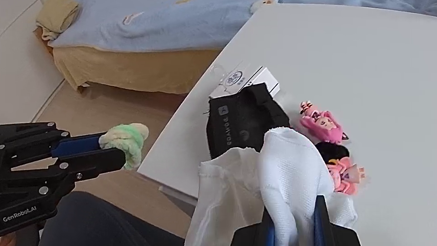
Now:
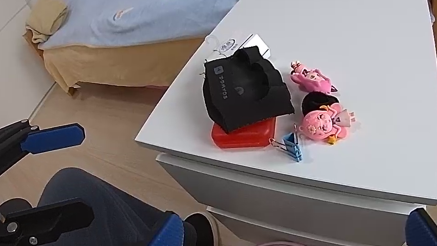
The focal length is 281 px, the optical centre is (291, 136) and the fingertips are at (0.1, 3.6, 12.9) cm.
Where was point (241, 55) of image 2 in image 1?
[247, 94]
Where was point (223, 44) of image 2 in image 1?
[230, 76]
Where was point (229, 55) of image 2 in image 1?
[235, 93]
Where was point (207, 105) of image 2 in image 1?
[210, 147]
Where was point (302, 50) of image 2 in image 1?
[314, 85]
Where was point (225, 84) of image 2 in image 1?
[230, 128]
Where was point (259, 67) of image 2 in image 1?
[266, 110]
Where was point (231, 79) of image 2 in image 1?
[236, 121]
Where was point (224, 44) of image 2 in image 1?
[230, 76]
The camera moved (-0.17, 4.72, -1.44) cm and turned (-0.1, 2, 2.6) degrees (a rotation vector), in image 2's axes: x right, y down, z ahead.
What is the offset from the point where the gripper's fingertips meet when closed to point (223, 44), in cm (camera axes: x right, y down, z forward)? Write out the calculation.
In image 1: (230, 76)
Lens distortion: too large to triangulate
Estimated depth ≈ 33.0 cm
Right of the camera ≈ -8.5 cm
Down from the camera ≈ -11.5 cm
From the fingertips = (right, down, depth) - fingertips = (-8.5, -11.5, 33.0) - (0.1, 3.6, 12.9) = (-8.6, -15.1, 20.1) cm
Between the fingers? no
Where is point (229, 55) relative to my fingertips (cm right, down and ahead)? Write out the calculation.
In image 1: (235, 93)
Lens distortion: small
Without the rotation = (235, 93) rotated by (0.1, -2, -2.6) degrees = (223, 95)
Shift in y = 95 - 55 = 40 px
Pixels from centre = 95 - 136 = -41 px
Depth = (focal length · move down - pixels from centre · move ahead) / shift = (281 · 4.72 - (-41) · (-1.44)) / 40 = (1326.32 - 59.04) / 40 = 1267.28 / 40 = 31.7 cm
Right of the camera ≈ -7.4 cm
Down from the camera ≈ -9.5 cm
From the fingertips = (right, down, depth) - fingertips = (-7.4, -9.5, 31.7) - (0.1, 3.6, 12.9) = (-7.5, -13.1, 18.8) cm
Between the fingers? no
